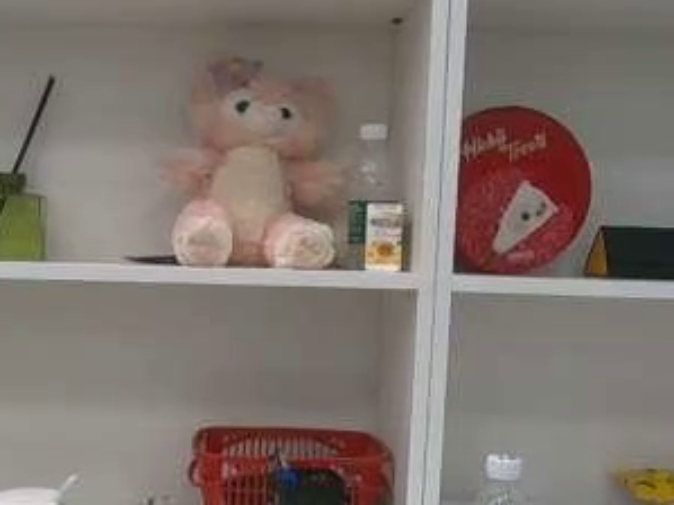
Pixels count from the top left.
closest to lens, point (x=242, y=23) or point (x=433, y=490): point (x=433, y=490)
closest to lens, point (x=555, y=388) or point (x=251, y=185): point (x=251, y=185)
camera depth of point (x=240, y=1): 1113 mm
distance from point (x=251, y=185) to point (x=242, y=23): 238 mm
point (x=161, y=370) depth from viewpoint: 1223 mm
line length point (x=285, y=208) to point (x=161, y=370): 300 mm
